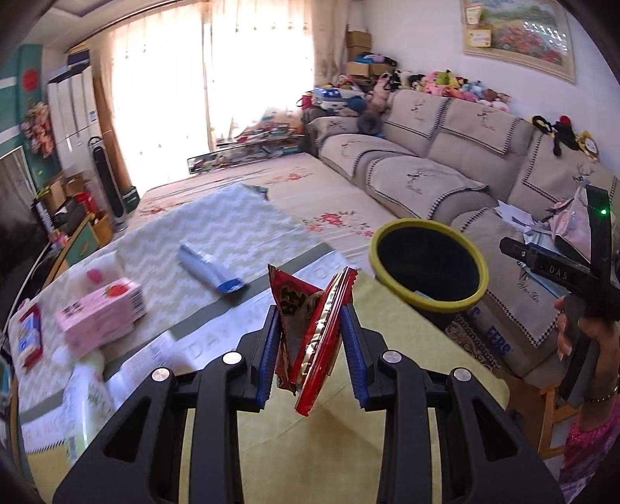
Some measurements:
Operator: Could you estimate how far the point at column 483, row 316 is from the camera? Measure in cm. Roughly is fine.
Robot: about 85 cm
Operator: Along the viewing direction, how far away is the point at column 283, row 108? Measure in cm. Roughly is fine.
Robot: about 240 cm
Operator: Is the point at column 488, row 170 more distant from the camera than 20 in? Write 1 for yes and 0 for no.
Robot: 1
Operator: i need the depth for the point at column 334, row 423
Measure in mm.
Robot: about 160 mm
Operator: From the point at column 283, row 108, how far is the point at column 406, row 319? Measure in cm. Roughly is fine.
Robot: about 283 cm
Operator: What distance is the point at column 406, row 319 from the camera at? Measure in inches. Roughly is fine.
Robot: about 9 in
